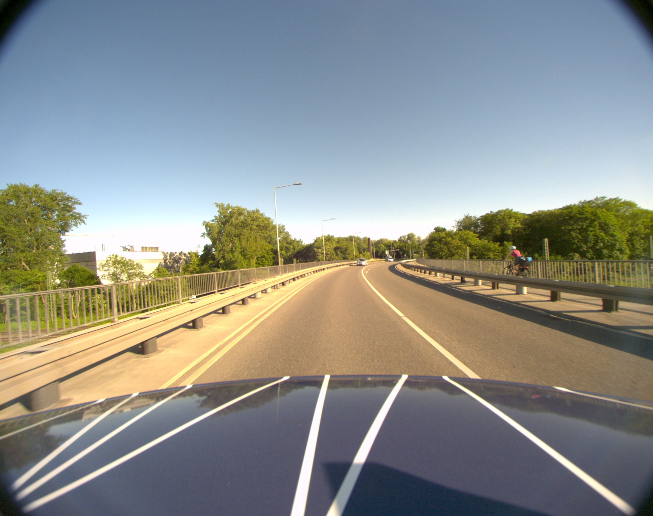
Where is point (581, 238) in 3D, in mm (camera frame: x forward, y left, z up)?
(62924, -69664, 6143)

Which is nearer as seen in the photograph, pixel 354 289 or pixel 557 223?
pixel 354 289

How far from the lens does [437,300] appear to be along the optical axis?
28.7 ft

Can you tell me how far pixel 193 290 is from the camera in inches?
362

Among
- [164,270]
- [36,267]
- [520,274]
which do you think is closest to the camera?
[520,274]

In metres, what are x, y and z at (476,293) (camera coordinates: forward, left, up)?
(9.67, -6.27, -1.37)

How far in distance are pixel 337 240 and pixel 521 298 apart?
208 ft

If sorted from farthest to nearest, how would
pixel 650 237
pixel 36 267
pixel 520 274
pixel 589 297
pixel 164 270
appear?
pixel 650 237 → pixel 36 267 → pixel 164 270 → pixel 520 274 → pixel 589 297

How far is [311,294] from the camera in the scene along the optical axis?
35.2ft

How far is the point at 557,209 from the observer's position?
256 feet

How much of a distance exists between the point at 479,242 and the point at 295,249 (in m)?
59.0

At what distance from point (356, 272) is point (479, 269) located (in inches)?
489

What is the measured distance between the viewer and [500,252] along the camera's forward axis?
67398mm

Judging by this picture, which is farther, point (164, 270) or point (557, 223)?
point (557, 223)

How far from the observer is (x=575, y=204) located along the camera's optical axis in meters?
72.2

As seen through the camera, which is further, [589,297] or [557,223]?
[557,223]

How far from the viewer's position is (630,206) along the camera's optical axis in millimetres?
68412

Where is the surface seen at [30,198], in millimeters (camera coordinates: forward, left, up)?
(59934, 77809, 16107)

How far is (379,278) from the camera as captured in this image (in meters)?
18.1

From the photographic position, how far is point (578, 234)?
63.1 m

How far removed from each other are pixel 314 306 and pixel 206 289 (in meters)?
5.25

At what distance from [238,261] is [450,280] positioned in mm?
60772

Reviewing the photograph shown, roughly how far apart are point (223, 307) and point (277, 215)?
17336 millimetres
